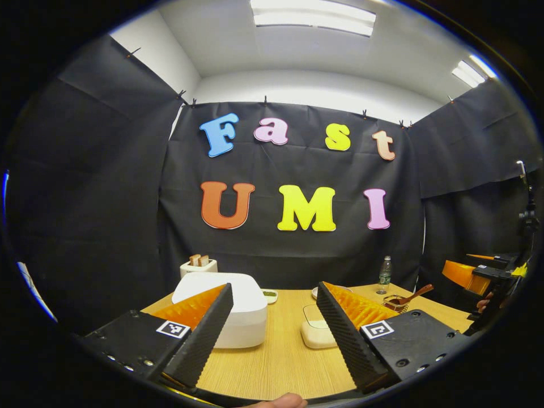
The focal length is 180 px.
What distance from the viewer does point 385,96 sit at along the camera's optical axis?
121.8 cm

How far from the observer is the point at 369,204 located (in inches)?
38.23

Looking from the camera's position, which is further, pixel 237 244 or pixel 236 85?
pixel 236 85

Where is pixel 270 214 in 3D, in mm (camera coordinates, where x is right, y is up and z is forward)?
(-11, -64, 973)

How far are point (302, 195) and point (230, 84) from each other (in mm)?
1262

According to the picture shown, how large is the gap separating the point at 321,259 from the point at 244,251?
41.7 centimetres

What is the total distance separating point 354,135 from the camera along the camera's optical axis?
1074 mm

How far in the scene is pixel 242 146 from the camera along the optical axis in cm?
105.2

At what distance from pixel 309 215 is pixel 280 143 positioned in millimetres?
518

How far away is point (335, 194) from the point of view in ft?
3.28

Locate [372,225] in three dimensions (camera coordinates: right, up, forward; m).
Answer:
(0.580, -0.143, 0.927)

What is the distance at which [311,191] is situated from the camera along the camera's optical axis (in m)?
1.00

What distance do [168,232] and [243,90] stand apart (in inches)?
51.44

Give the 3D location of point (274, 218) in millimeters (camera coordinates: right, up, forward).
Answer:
(13, -88, 969)

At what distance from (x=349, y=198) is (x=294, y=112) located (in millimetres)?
755

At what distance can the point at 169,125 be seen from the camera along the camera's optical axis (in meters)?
0.98

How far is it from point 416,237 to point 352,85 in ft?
5.19

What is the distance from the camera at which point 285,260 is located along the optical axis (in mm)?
921

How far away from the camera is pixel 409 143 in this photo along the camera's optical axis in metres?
1.00
